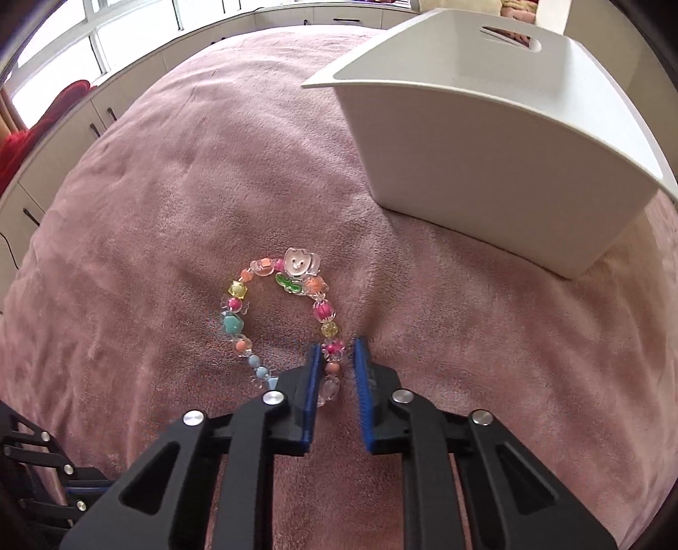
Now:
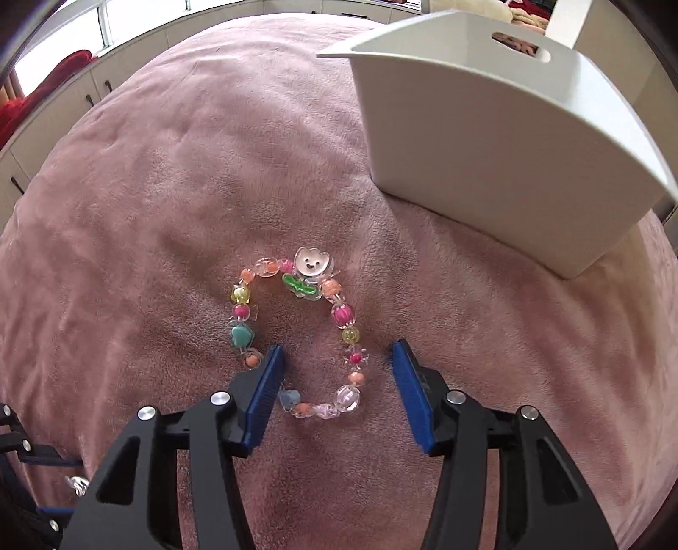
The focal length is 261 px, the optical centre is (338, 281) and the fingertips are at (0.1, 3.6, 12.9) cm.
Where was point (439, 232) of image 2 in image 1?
[440, 244]
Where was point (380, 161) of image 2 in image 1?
[376, 181]
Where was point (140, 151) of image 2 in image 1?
[148, 184]
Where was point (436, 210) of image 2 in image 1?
[437, 222]
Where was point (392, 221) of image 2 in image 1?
[391, 239]
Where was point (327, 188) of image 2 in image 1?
[328, 211]
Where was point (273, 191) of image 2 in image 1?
[278, 218]
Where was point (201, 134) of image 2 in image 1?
[205, 165]
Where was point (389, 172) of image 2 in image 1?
[386, 191]
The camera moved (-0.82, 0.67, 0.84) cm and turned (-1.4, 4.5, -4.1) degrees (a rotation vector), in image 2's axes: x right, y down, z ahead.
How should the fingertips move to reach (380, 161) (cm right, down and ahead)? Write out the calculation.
Match in image 1: (376, 181)
Lens distortion: too large to triangulate
Estimated depth ≈ 13.6 cm
Right of the camera ≈ 2.4 cm
Down from the camera ≈ -6.8 cm
From the fingertips = (right, down, depth) − fingertips = (2.4, -6.8, 13.6) − (0.1, 3.6, 12.9) = (2.3, -10.4, 0.7) cm
Between the fingers? no
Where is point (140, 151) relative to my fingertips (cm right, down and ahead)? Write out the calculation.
Match in image 1: (148, 184)
Lens distortion: too large to triangulate
Estimated depth ≈ 14.8 cm
Right of the camera ≈ -16.4 cm
Down from the camera ≈ -10.8 cm
From the fingertips = (right, down, depth) − fingertips = (-16.4, -10.8, 14.8) − (0.1, 3.6, 12.9) = (-16.5, -14.4, 1.9) cm
Between the fingers? no
